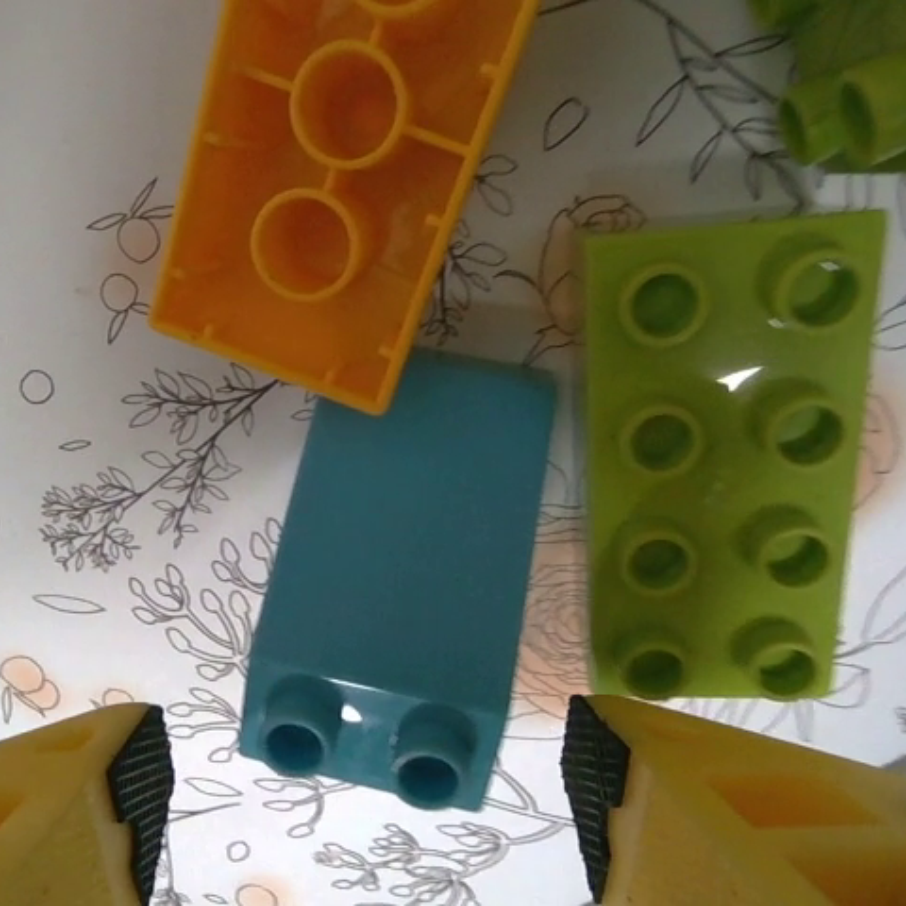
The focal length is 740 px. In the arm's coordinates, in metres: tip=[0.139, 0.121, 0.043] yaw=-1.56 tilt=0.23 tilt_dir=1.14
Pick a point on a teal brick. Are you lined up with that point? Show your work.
Teal brick: at (401, 569)
Going straight down, the gripper lands at: (367, 733)
Gap right in the image ≈ 0.003 m
Gap up in the image ≈ 0.021 m
Image right, in the arm's axes = (cos(yaw), sin(yaw)) = (cos(-1.56), sin(-1.56)) = (0.011, -1.000)
Image up, in the arm's axes = (-sin(yaw), cos(yaw)) = (1.000, 0.011)
Move = gap right × image right + gap up × image up = 0.003 × (0.011, -1.000) + 0.021 × (1.000, 0.011) = (0.021, -0.003) m
Goal = tip + move = (0.139, 0.121) + (0.021, -0.003) = (0.160, 0.118) m
Distance to move = √(0.021² + (-0.003)²) = 0.021 m
Lined up (within 0.02 m)? 0.021 ≥ 0.02, so no
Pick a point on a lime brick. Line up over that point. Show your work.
Lime brick: at (731, 472)
Going straight down, the gripper lands at: (367, 733)
Gap right in the image ≈ 0.042 m
Gap up in the image ≈ 0.032 m
Image right, in the arm's axes = (cos(yaw), sin(yaw)) = (cos(-1.56), sin(-1.56)) = (0.011, -1.000)
Image up, in the arm's axes = (-sin(yaw), cos(yaw)) = (1.000, 0.011)
Move = gap right × image right + gap up × image up = 0.042 × (0.011, -1.000) + 0.032 × (1.000, 0.011) = (0.032, -0.042) m
Goal = tip + move = (0.139, 0.121) + (0.032, -0.042) = (0.171, 0.079) m
Distance to move = √(0.032² + (-0.042)²) = 0.053 m
Lined up already (within 0.02 m)? 0.053 ≥ 0.02, so no
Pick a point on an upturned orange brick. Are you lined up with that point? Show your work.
Upturned orange brick: at (344, 189)
Going straight down, the gripper lands at: (367, 733)
Gap right in the image ≈ -0.004 m
Gap up in the image ≈ 0.065 m
Image right, in the arm's axes = (cos(yaw), sin(yaw)) = (cos(-1.56), sin(-1.56)) = (0.011, -1.000)
Image up, in the arm's axes = (-sin(yaw), cos(yaw)) = (1.000, 0.011)
Move = gap right × image right + gap up × image up = -0.004 × (0.011, -1.000) + 0.065 × (1.000, 0.011) = (0.065, 0.005) m
Goal = tip + move = (0.139, 0.121) + (0.065, 0.005) = (0.204, 0.126) m
Distance to move = √(0.065² + 0.005²) = 0.065 m
Lined up (within 0.02 m)? 0.065 ≥ 0.02, so no
